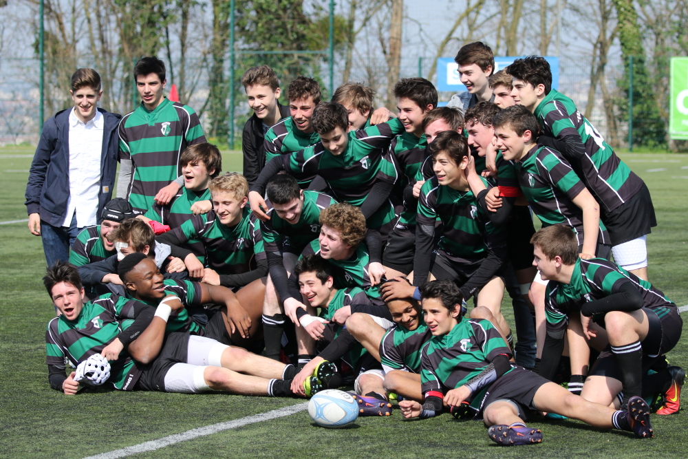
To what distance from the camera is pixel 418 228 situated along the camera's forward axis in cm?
1009

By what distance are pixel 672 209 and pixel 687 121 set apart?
23.8 metres

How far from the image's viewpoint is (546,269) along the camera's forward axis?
823 cm

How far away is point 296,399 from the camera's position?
9219 mm

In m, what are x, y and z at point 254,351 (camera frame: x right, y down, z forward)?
(-0.64, 0.87, 11.41)

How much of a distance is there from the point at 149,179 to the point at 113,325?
263 centimetres

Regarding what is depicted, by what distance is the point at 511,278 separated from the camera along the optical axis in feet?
34.7

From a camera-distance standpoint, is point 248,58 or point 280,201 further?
point 248,58

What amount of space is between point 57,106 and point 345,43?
936 centimetres

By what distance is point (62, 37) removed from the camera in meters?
53.5

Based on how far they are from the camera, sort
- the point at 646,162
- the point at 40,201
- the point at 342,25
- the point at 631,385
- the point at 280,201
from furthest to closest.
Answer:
the point at 342,25 → the point at 646,162 → the point at 40,201 → the point at 280,201 → the point at 631,385

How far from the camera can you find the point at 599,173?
30.1 ft

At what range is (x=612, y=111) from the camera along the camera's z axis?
51469 mm

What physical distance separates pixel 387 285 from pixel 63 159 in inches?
158

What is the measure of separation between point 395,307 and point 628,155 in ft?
129

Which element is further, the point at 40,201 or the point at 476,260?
the point at 40,201

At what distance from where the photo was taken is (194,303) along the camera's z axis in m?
10.7

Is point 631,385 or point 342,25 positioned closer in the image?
point 631,385

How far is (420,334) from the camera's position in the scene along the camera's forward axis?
9.15 m

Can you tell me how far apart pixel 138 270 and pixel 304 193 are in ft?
3.98

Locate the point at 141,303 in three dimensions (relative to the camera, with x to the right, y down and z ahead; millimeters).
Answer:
(-1292, 469, 10187)

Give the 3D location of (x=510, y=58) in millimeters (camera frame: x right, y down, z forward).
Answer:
(5213, -5375, 50125)

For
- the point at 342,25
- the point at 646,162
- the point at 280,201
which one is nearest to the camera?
the point at 280,201
